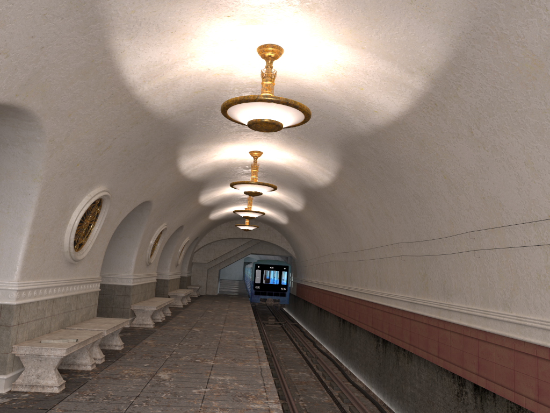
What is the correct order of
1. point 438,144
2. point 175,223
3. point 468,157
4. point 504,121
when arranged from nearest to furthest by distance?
1. point 504,121
2. point 468,157
3. point 438,144
4. point 175,223

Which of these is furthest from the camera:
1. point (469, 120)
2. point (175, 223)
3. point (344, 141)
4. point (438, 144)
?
point (175, 223)

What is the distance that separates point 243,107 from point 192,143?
377 cm

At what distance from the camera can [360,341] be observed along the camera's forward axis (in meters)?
12.0

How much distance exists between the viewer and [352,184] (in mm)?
9376

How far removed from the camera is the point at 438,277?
7.21m

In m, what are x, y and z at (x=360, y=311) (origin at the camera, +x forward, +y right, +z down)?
(11.80, 2.11, 2.59)

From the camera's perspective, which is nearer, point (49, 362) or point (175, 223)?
point (49, 362)

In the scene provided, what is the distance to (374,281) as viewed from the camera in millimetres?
10666

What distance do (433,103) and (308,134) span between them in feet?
10.7

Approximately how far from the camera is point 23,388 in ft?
17.9

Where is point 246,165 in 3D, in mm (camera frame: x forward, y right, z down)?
(11523, -695, -981)

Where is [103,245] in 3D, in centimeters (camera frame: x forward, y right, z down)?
(860, -310, 70)

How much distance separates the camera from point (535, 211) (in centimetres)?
463

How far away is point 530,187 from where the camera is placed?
458cm

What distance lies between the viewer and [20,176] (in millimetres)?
5312

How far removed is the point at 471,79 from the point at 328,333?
506 inches

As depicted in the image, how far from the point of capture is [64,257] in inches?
270

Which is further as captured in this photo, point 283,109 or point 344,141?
point 344,141

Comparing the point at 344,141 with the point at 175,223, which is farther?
the point at 175,223

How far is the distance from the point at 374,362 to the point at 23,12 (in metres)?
9.59

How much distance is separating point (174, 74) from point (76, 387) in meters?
3.93

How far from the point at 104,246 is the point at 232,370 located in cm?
336
